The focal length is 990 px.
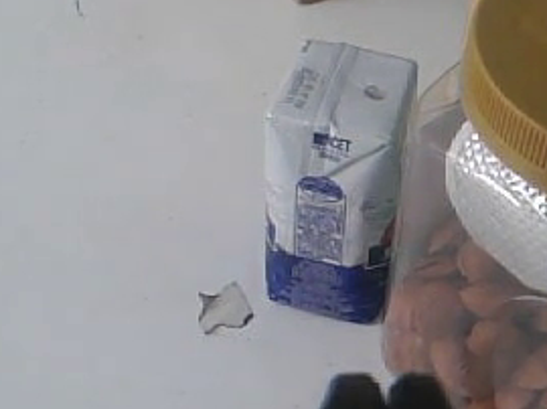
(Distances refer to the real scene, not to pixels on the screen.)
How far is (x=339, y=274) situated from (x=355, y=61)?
3.09 inches

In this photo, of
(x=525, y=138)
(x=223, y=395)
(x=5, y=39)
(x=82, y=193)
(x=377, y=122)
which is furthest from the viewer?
(x=5, y=39)

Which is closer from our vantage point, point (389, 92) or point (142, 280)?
point (389, 92)

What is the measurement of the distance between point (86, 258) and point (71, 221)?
0.021 metres

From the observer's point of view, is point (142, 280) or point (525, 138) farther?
point (142, 280)

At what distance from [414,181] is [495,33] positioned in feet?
0.189

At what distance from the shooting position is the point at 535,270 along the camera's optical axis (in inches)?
10.48

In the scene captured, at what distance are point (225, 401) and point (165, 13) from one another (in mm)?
230

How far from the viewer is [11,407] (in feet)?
1.181

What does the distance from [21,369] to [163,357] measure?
0.049 metres

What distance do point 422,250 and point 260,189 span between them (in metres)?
0.132

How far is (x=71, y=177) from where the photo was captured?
43.5 cm

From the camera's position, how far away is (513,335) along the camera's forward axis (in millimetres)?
291

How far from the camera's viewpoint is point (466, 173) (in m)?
0.269

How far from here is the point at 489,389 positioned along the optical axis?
0.319m

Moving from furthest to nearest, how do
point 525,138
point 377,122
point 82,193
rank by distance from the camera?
1. point 82,193
2. point 377,122
3. point 525,138

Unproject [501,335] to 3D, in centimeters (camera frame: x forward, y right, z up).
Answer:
(29.5, 6.8, -3.9)

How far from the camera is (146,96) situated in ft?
1.545

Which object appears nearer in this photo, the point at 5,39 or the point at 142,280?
the point at 142,280

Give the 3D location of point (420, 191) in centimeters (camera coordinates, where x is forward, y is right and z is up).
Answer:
(29.9, 4.4, 0.4)

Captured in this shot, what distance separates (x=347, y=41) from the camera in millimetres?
501

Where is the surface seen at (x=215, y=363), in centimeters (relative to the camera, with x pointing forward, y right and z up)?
(37.1, -2.1, -5.8)

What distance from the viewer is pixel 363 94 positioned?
1.071ft
